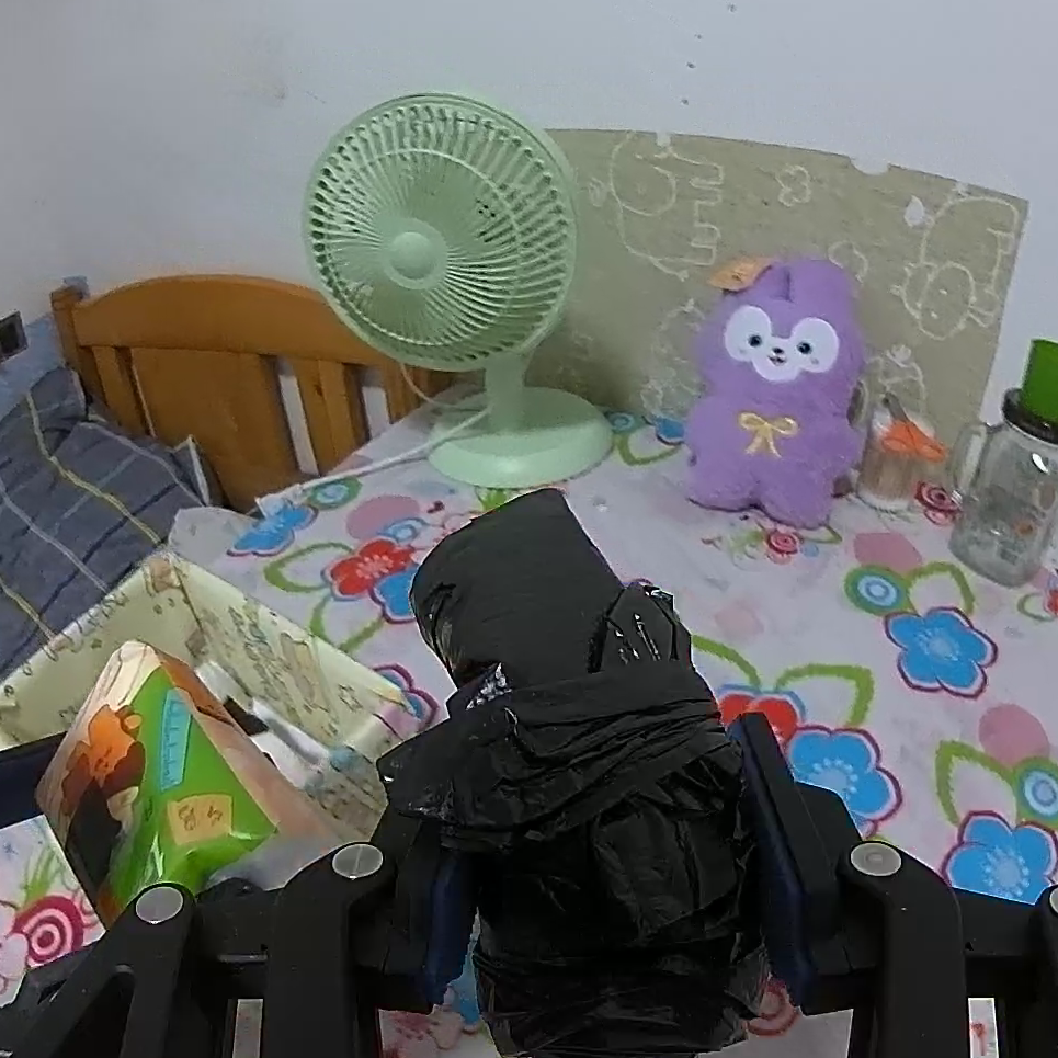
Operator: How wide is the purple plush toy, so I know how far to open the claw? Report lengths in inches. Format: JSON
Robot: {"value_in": 4.6}
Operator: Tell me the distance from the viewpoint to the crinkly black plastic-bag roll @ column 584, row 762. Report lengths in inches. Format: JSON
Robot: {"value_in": 3.5}
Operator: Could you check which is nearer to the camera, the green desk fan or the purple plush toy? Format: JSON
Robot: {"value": "green desk fan"}
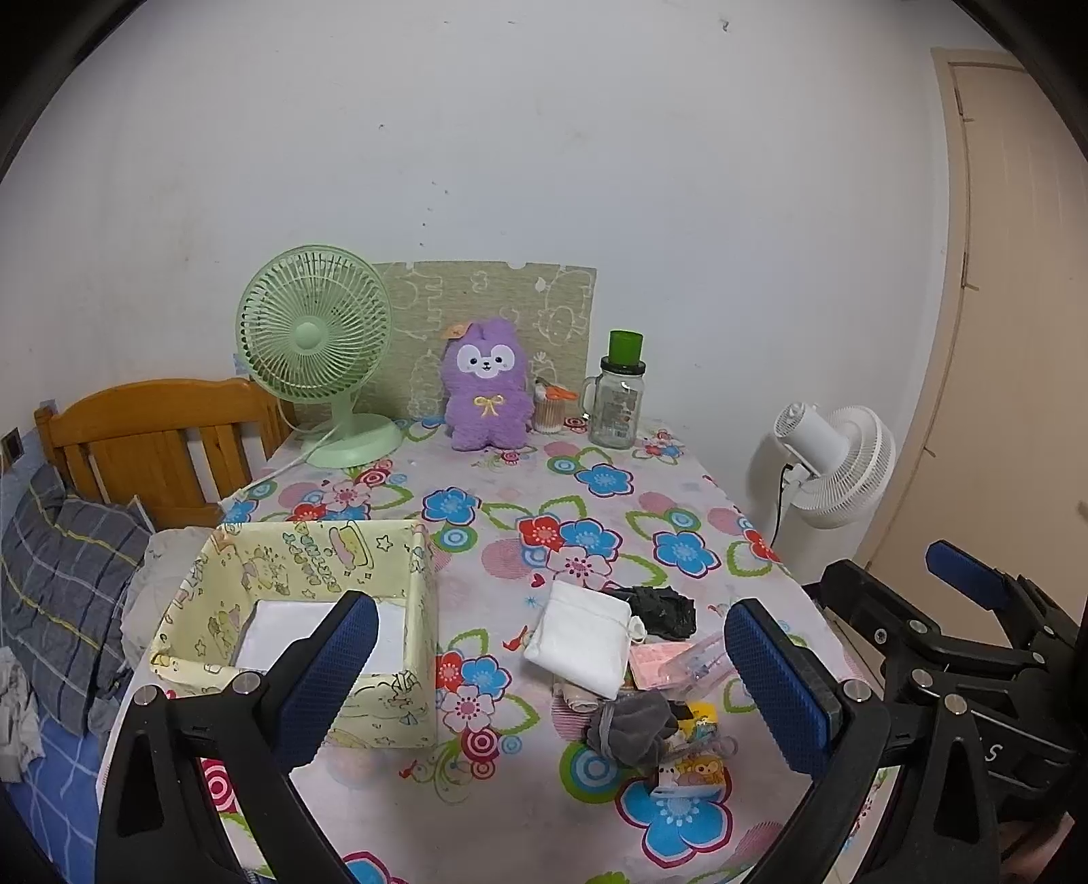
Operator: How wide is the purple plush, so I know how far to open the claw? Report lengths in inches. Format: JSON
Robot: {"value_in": 5.0}
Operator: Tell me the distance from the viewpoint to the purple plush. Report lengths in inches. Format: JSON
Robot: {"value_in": 24.7}
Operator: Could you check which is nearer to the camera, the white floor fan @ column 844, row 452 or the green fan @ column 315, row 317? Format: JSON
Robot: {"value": "green fan"}
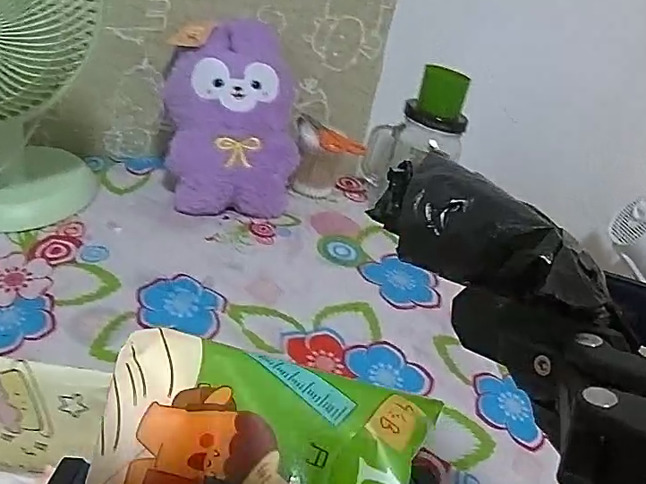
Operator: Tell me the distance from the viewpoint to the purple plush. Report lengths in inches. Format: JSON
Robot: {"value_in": 20.8}
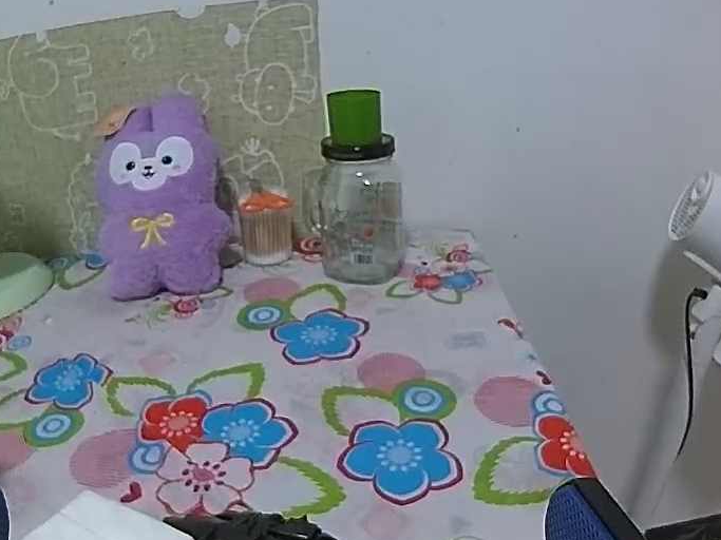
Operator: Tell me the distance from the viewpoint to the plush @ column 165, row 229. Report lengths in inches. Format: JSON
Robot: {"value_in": 25.5}
